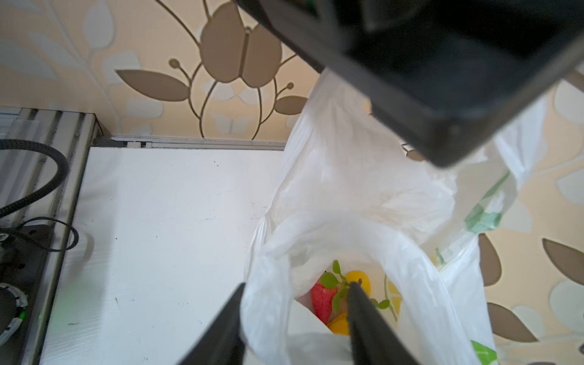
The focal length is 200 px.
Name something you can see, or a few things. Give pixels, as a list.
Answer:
- red strawberry (321, 300)
- green twig (330, 280)

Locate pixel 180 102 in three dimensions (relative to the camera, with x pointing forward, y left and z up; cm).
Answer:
(42.7, 24.6, 14.6)

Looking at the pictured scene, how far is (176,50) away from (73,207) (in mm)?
280

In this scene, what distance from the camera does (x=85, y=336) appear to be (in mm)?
239

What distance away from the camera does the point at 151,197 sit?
35.1 centimetres

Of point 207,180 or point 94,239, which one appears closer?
point 94,239

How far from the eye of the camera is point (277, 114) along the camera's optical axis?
1.764 feet

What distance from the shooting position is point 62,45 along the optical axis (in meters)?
0.303

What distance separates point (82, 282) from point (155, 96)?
1.009 feet

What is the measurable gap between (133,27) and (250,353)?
0.429m

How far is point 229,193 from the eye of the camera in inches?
16.25

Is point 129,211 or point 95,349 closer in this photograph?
point 95,349

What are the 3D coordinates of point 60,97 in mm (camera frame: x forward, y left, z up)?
(353, 410, 129)

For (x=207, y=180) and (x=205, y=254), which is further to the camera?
(x=207, y=180)

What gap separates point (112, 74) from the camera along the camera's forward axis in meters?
0.350

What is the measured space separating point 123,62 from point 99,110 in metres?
0.116

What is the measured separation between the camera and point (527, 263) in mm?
414

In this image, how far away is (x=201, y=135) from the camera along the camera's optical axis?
509 millimetres
